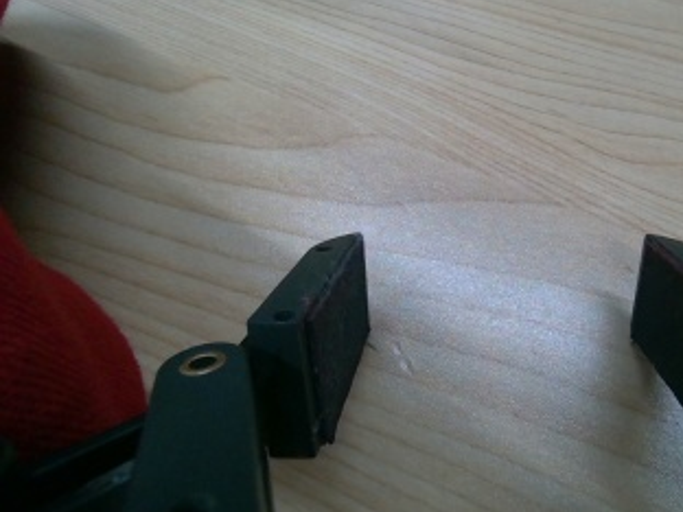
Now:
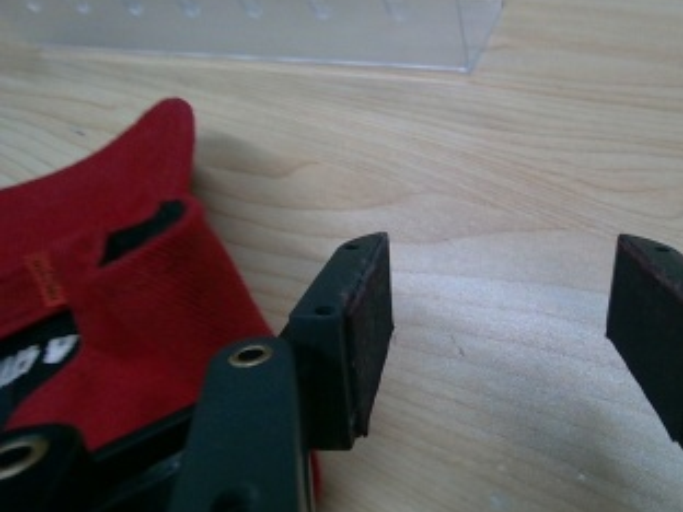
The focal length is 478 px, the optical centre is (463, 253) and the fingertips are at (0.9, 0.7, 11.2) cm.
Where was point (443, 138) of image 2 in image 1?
[403, 66]
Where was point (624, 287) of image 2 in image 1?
[653, 288]
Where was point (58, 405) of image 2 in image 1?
out of view
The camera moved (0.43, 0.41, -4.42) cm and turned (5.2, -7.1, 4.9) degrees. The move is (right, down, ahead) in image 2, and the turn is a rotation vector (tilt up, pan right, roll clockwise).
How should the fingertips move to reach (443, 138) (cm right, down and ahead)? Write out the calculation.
In image 1: (403, 66)
Lens distortion: small
Corrected for the turn = (403, 66) rotated by (-5.2, 7.1, -4.9) degrees = (450, 119)
Shift in y = 119 - 138 = -19 px
Pixels from centre = 119 - 253 = -134 px
Depth = (focal length * move down - pixels from centre * move ahead) / shift = (478 * 0.41 - (-134) * (-4.42)) / (-19) = (195.98 - 592.28) / (-19) = -396.3 / (-19) = 20.9 cm
Right of the camera = (x - centre x) * depth / focal length = (443 - 463) * 20.9 / 478 = -0.9 cm
Down from the camera = (y - centre y) * depth / focal length = (138 - 253) * 20.9 / 478 = -5.0 cm
From the fingertips = (right, down, depth) - fingertips = (-0.9, -5.0, 20.9) - (0.9, 0.7, 11.2) = (-1.8, -5.7, 9.7) cm
Between the fingers? no
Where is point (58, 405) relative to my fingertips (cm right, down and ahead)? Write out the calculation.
In image 1: out of view, so can't triangulate
Depth by eye ≈ 13.1 cm
Right of the camera = (x - centre x) * depth / focal length = (58 - 463) * 13.1 / 478 = -11.1 cm
Down from the camera = (y - centre y) * depth / focal length = (405 - 253) * 13.1 / 478 = 4.2 cm
From the fingertips = (right, down, depth) - fingertips = (-11.1, 4.2, 13.1) - (0.9, 0.7, 11.2) = (-12.0, 3.5, 1.9) cm
Between the fingers? no
